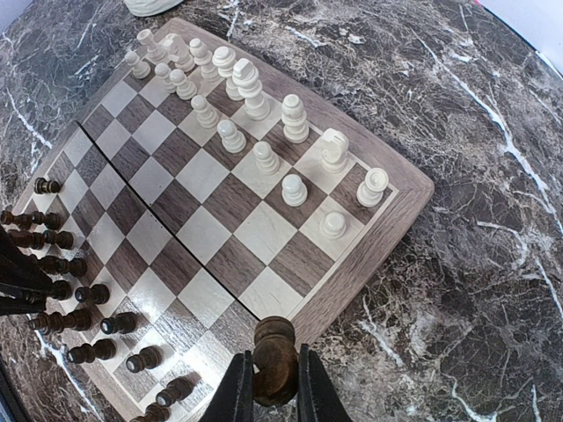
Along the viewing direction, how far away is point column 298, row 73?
Roughly 24.2 cm.
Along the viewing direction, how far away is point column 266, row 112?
Roughly 20.6 cm.
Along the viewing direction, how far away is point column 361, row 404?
Roughly 18.1 cm.
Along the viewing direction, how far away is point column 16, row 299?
Roughly 15.3 cm.
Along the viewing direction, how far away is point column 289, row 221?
Roughly 19.1 cm.
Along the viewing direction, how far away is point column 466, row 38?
Roughly 22.7 cm.
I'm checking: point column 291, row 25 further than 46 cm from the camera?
no
